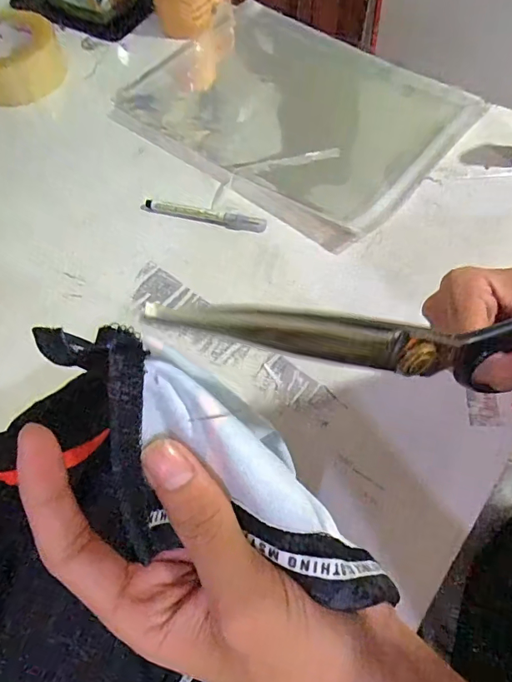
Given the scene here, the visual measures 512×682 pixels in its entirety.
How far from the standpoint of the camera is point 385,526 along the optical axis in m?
0.372

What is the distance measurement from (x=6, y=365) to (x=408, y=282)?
400 mm

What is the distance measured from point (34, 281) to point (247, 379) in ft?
0.842

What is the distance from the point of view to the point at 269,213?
531mm

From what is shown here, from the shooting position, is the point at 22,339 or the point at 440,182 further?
the point at 440,182

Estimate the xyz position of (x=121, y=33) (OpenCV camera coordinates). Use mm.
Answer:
(-198, -448, 724)

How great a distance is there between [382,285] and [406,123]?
10.01 inches

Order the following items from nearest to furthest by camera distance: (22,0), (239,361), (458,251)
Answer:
(239,361) < (458,251) < (22,0)

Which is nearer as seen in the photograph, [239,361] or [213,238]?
[239,361]

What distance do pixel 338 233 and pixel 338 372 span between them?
15.8cm

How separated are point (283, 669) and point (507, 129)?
2.020 ft

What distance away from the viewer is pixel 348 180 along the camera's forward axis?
1.719 feet

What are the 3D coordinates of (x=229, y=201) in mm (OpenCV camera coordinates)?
(-30, -154, 541)

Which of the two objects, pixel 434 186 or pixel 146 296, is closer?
pixel 146 296

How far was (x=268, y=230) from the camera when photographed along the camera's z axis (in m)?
0.523

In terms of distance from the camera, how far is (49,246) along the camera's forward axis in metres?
0.534

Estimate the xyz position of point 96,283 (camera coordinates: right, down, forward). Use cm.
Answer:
(-16.8, -6.0, 50.0)

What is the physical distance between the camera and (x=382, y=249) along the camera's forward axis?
0.494 m

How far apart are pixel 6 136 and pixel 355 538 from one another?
0.632 metres

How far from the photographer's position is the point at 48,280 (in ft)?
1.649

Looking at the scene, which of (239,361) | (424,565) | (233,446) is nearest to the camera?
(233,446)

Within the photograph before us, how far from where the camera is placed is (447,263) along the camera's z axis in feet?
1.606

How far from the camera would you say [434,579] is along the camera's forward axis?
355 mm
